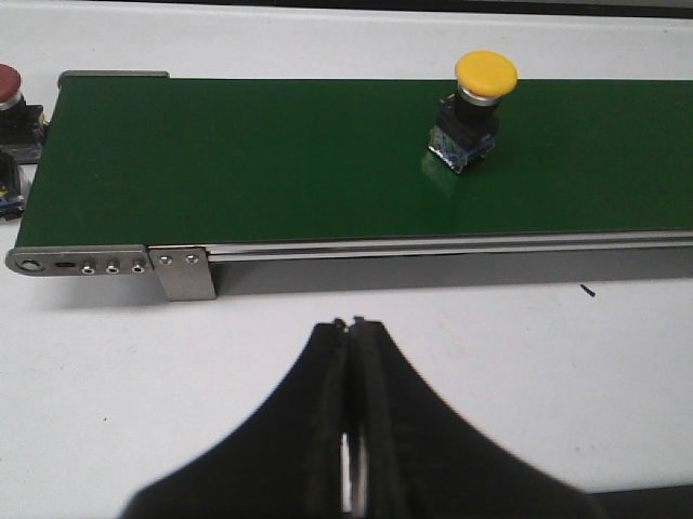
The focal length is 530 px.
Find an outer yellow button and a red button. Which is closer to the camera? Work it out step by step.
Outer yellow button: at (484, 72), depth ≈ 32.4 cm
Red button: at (11, 80), depth ≈ 37.8 cm
Comparison: 32.4 < 37.8
Answer: outer yellow button
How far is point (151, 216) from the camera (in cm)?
33.2
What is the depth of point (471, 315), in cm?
39.4
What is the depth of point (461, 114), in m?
0.34
